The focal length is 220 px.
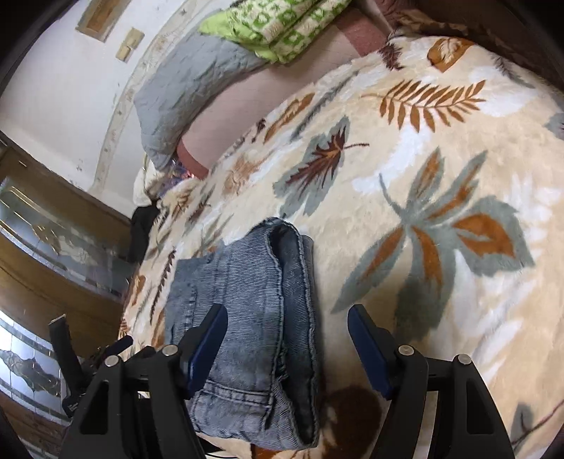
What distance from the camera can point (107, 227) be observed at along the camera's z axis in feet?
3.650

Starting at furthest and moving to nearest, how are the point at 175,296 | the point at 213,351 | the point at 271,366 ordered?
the point at 175,296 → the point at 271,366 → the point at 213,351

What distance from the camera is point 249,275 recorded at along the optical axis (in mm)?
184

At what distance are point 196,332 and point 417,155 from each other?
0.734 ft

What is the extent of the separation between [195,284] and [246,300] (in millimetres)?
74

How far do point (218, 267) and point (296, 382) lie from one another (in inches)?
4.84

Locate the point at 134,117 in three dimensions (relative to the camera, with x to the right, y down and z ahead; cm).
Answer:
(-76.2, -66.4, 73.8)

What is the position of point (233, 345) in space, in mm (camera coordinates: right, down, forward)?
(-43, 81, 164)

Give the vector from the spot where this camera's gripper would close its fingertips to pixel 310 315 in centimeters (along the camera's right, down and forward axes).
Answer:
(1.7, 1.2, 2.2)

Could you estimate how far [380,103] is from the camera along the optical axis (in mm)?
230

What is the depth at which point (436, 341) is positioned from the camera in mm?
99

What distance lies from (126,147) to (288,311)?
1.313 metres

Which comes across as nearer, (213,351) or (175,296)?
(213,351)

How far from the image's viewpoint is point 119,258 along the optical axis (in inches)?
45.15

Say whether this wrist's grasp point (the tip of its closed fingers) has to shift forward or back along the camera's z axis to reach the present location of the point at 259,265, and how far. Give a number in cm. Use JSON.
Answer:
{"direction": "forward", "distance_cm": 5.4}

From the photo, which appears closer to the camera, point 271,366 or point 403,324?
point 403,324

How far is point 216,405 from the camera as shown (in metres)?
0.133

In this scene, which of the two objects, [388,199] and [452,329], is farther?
[388,199]

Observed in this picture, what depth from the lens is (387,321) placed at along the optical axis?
0.127 meters

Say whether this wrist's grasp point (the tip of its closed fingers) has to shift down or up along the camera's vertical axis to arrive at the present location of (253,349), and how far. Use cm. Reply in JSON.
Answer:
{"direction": "down", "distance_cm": 4.3}

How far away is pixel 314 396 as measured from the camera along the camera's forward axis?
0.117m

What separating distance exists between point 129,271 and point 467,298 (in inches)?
62.98

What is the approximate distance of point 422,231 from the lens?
13.6 cm

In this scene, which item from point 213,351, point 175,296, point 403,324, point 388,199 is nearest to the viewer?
point 213,351

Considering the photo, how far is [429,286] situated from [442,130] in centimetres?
16.1

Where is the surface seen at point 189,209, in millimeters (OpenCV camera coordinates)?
(-310, -126, 638)

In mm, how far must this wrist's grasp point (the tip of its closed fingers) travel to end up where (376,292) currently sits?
65
